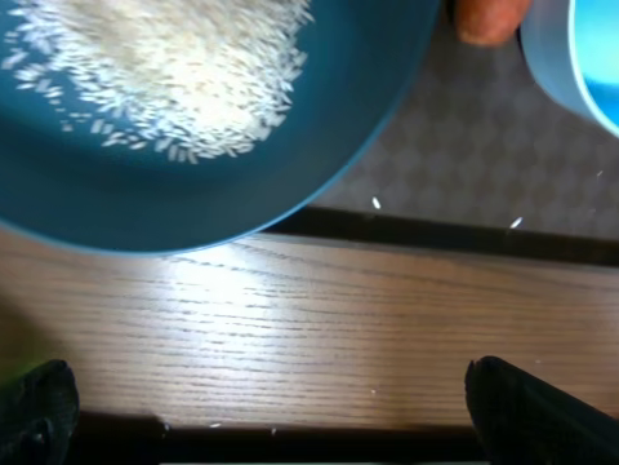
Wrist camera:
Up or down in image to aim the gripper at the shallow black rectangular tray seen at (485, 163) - Up.
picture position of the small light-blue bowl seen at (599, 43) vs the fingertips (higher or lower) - Higher.
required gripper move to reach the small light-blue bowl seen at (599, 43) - Right by 15.1 cm, then up by 6.7 cm, then forward by 13.8 cm.
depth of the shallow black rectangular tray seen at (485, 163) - 20.8 cm.
